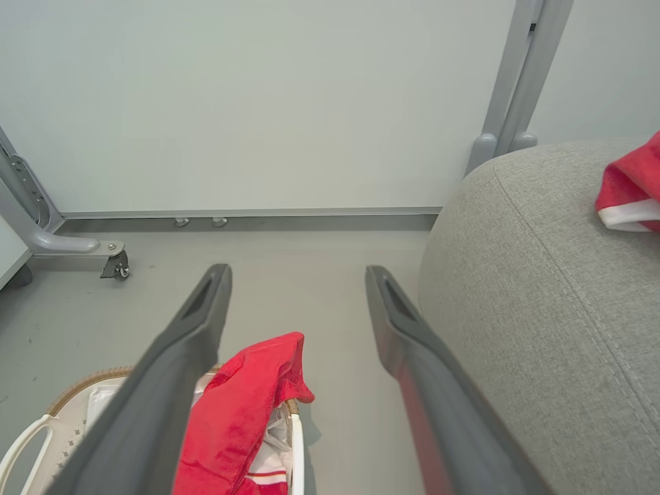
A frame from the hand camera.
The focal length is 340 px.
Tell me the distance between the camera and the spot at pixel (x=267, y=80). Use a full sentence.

The camera's distance to the spot at pixel (x=267, y=80) comes out to 564 millimetres.

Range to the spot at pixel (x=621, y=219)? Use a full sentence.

The picture puts the spot at pixel (x=621, y=219) at a depth of 264 millimetres.

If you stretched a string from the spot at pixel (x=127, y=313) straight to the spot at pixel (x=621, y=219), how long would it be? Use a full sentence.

The vector from the spot at pixel (x=127, y=313) to the spot at pixel (x=621, y=219) has a length of 711 millimetres.

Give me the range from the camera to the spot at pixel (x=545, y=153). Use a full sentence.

The distance from the camera to the spot at pixel (x=545, y=153) is 376 millimetres.

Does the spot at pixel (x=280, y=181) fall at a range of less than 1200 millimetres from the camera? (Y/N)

Y

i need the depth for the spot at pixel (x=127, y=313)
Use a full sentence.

From the viewpoint of this photo, the spot at pixel (x=127, y=313) is 609 millimetres away.

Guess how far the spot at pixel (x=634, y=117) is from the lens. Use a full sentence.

From the look of it, the spot at pixel (x=634, y=117) is 636 millimetres from the camera.

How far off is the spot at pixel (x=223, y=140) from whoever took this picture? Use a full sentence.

The spot at pixel (x=223, y=140) is at a depth of 635 millimetres.

